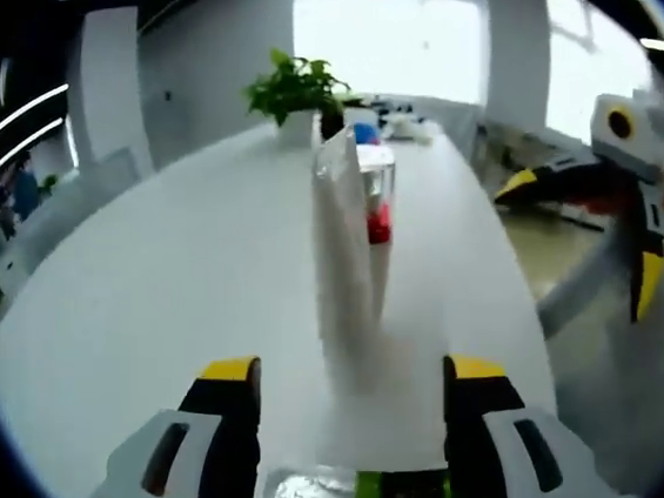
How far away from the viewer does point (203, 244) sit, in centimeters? 37.0
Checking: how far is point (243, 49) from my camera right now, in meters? 1.686
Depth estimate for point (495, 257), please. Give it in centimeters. 30.8
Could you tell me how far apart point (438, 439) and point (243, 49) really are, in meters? 2.717
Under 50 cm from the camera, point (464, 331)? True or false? True
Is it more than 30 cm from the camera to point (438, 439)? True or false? False
